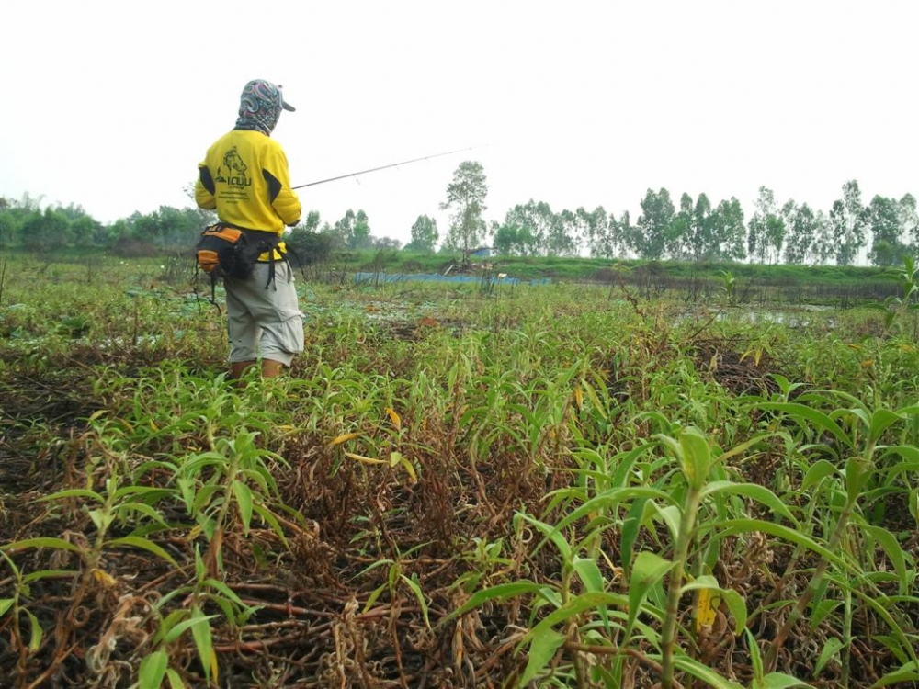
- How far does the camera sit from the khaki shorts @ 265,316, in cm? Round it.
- The khaki shorts @ 265,316 sits about 295 centimeters away.
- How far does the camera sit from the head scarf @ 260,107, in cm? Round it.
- The head scarf @ 260,107 sits about 292 centimeters away.
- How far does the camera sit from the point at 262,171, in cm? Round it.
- The point at 262,171 sits about 285 centimeters away.
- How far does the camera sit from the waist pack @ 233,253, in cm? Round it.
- The waist pack @ 233,253 sits about 279 centimeters away.
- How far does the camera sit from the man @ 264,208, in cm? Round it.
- The man @ 264,208 sits about 290 centimeters away.
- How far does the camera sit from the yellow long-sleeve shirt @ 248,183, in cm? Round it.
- The yellow long-sleeve shirt @ 248,183 sits about 286 centimeters away.
